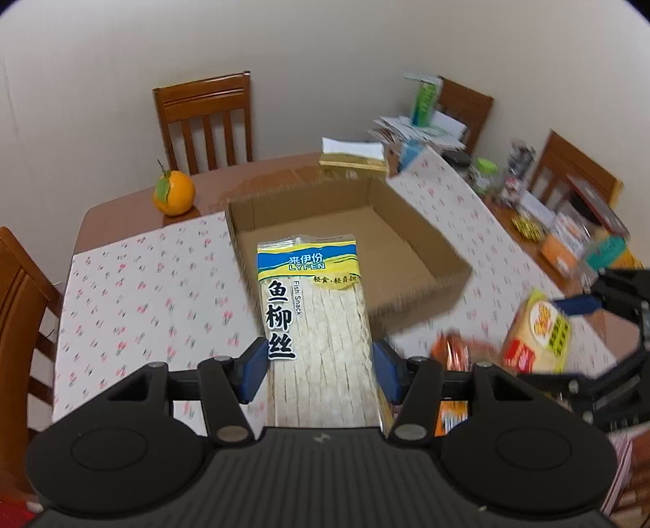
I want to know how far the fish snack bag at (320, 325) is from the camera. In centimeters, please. 15.5 centimeters
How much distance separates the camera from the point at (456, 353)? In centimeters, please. 29.5 centimeters
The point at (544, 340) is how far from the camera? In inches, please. 6.8 inches
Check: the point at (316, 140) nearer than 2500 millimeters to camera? yes
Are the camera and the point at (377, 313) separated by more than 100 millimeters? yes
